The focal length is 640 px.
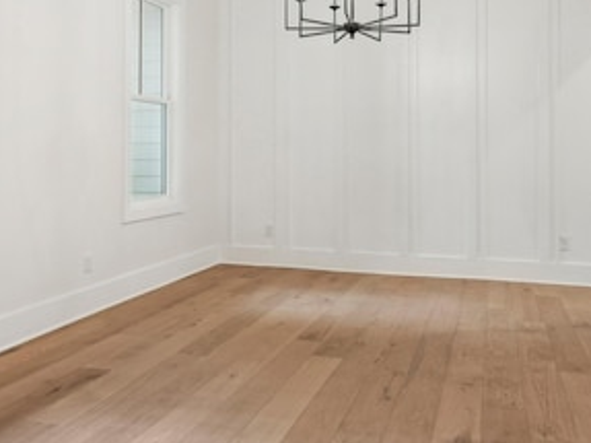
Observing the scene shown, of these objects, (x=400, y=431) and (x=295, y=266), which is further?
(x=295, y=266)

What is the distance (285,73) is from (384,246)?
1.85 meters

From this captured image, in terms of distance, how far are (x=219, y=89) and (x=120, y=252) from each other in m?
2.17

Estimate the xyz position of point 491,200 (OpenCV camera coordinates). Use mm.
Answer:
(1663, -187, 5381)

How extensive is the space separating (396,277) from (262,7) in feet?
9.18

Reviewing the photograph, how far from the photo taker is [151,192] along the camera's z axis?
5255 mm

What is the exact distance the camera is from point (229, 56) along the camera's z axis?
237 inches

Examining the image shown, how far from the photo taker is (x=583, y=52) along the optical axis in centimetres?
503

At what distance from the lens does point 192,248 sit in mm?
5718

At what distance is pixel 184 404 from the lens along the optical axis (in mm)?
2819

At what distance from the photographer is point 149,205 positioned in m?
5.11

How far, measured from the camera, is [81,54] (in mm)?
4062

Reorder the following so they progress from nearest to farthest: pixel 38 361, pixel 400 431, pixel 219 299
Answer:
pixel 400 431, pixel 38 361, pixel 219 299

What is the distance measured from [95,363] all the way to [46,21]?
1996 millimetres

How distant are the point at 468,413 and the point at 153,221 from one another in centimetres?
308

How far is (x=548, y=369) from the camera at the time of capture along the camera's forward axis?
10.7 feet

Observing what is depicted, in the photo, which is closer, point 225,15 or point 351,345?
point 351,345

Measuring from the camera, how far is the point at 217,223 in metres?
6.18

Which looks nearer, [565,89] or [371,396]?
[371,396]

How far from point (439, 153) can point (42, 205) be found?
129 inches

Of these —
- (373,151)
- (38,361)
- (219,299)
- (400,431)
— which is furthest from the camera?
(373,151)

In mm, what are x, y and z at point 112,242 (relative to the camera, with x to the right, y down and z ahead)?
(-1278, 129, 4519)

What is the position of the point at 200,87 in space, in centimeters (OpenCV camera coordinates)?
(-87, -124, 577)
